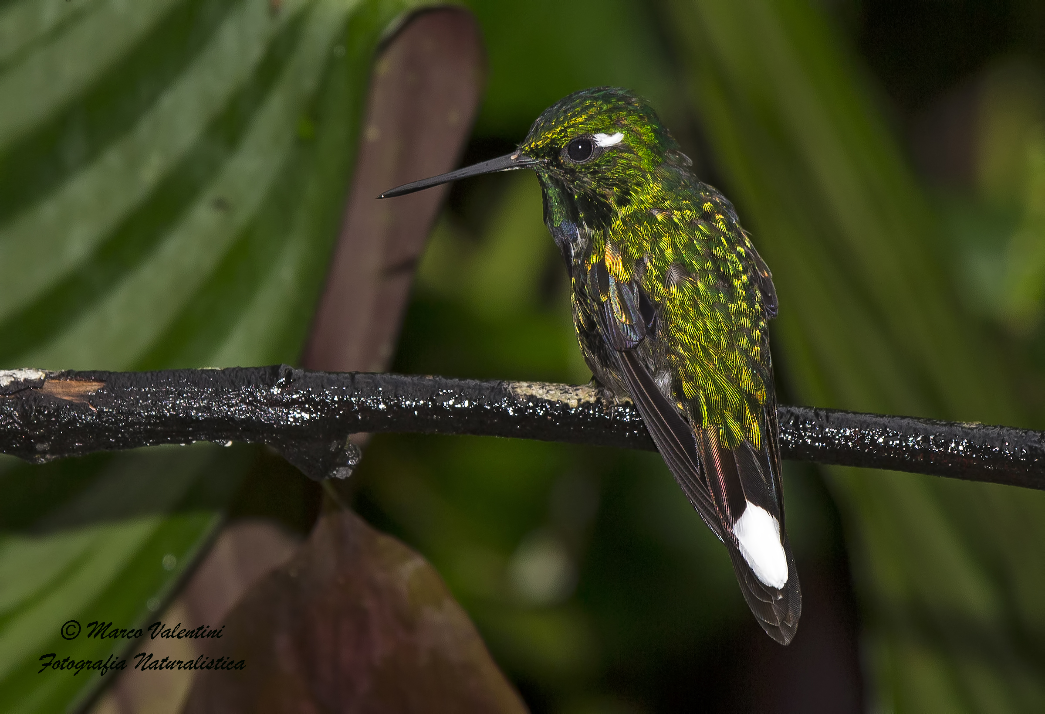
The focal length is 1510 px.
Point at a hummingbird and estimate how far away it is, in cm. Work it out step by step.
Pixel: (671, 317)
Opposite edges: (571, 95), (796, 626)
Apparent span = √((796 − 571)² + (626 − 95)²) = 577 px
Physical span ≈ 7.1 cm
Depth = focal length × physical span / apparent span = 1510 × 7.1 / 577 = 18.6 cm
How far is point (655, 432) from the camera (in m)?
0.17
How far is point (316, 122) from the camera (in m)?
0.19
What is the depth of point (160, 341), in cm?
18.2
